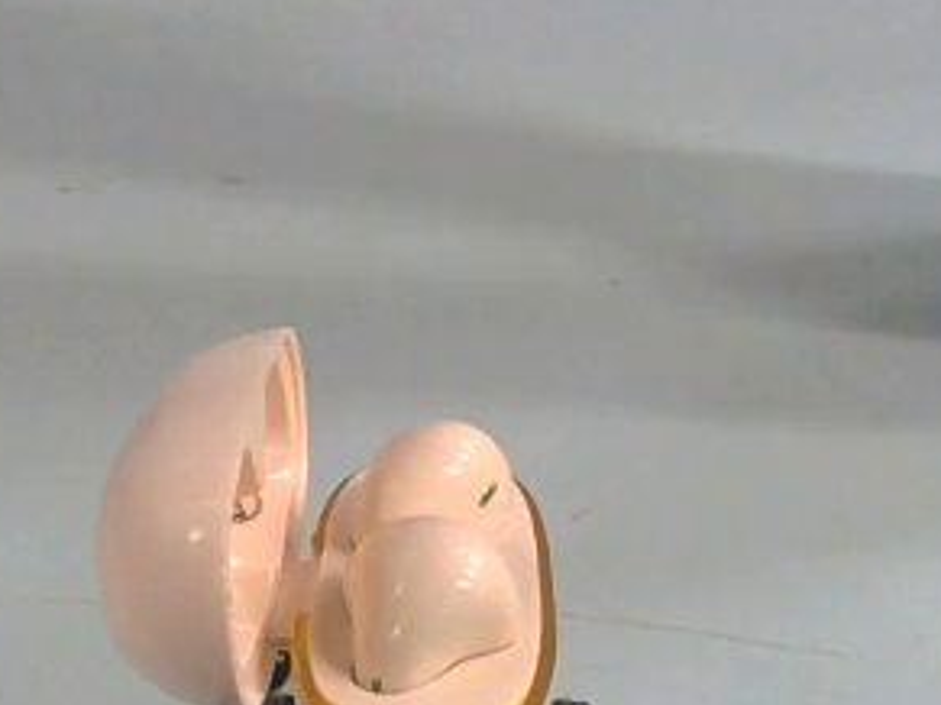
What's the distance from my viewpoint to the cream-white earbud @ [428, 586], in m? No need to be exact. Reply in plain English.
The camera is separated from the cream-white earbud @ [428, 586] by 0.12 m.
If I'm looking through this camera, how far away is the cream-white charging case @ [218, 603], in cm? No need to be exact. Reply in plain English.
From where the picture was taken, the cream-white charging case @ [218, 603] is about 11 cm away.
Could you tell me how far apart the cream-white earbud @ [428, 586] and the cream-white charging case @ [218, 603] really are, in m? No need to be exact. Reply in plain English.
The segment joining the cream-white earbud @ [428, 586] and the cream-white charging case @ [218, 603] has a length of 0.02 m.
